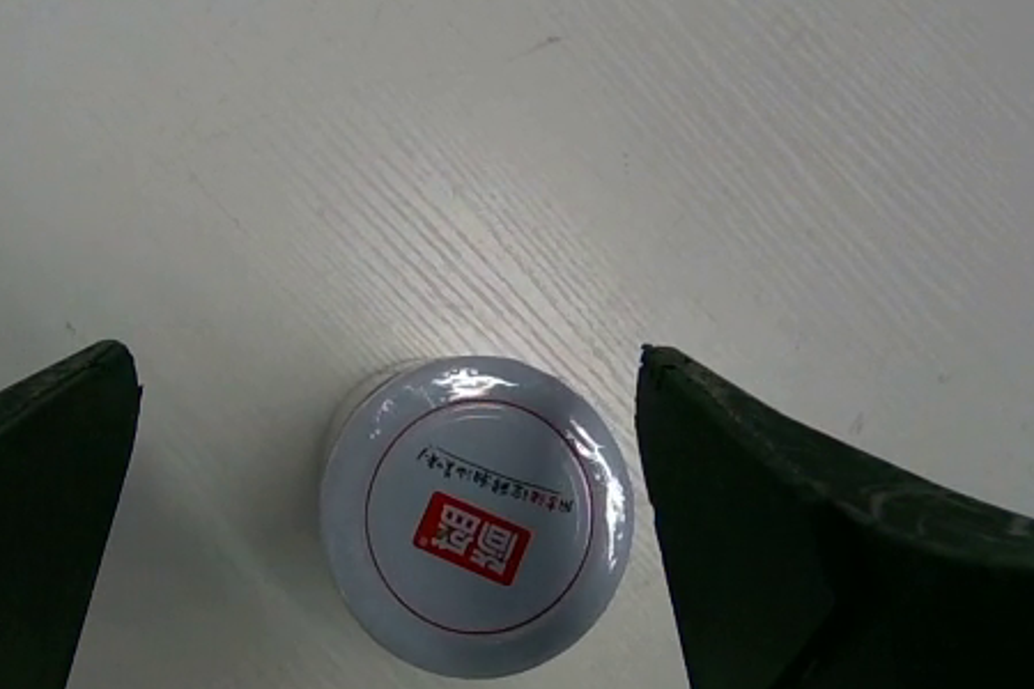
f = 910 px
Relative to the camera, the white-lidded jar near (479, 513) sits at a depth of 17.1 centimeters.
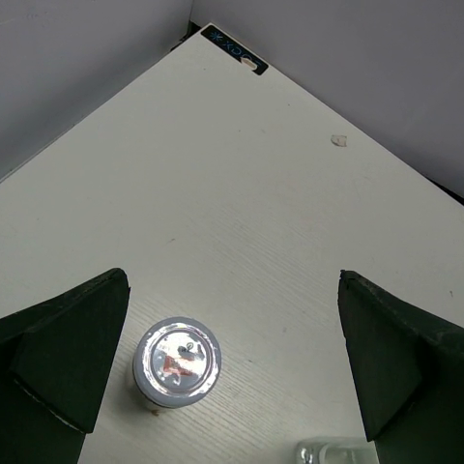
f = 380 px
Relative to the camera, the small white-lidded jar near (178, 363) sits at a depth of 26.3 centimeters.
